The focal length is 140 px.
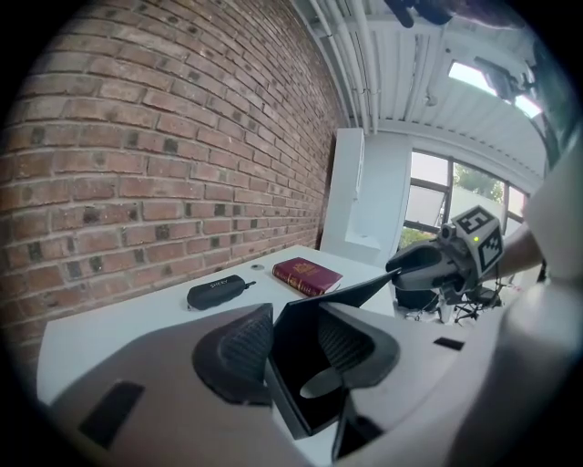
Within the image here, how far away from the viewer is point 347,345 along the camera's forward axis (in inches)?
2.45

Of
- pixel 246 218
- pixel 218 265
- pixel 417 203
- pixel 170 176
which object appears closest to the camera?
pixel 170 176

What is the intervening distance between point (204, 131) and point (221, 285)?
456 millimetres

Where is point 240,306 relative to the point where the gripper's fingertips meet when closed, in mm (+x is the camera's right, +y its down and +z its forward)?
(-148, 141, 220)

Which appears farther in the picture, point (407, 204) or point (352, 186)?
point (407, 204)

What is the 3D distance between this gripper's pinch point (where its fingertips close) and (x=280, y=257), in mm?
615

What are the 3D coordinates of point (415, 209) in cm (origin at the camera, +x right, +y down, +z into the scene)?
(228.2, -45.4, 202.1)

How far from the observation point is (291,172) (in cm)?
79.1

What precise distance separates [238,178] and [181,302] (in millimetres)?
451

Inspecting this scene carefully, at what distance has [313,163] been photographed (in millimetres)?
1023

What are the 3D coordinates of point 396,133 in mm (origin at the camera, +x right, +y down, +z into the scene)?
(1808, -1749, 1724)

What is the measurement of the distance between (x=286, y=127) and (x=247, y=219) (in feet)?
1.787

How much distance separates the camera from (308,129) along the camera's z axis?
0.824 metres

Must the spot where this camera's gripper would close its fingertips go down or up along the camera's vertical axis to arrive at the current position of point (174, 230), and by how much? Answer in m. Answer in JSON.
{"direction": "up", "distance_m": 0.063}

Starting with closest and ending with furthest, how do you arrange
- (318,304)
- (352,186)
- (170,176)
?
(318,304), (170,176), (352,186)

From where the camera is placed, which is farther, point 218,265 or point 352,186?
point 352,186

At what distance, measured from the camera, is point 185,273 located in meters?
0.371

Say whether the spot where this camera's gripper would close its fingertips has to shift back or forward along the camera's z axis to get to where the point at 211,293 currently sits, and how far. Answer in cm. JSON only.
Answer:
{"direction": "forward", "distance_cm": 18.1}

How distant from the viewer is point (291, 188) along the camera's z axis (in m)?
0.821

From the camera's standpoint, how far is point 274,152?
617 mm

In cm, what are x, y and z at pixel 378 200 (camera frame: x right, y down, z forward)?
(145.7, -57.2, 207.9)

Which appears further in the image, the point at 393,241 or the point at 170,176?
the point at 393,241

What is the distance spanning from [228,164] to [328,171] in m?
1.200

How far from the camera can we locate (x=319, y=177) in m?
1.178

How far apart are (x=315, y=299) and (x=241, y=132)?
1.918 feet

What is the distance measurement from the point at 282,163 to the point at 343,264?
652 millimetres

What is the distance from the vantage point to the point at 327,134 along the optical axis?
3.756 feet
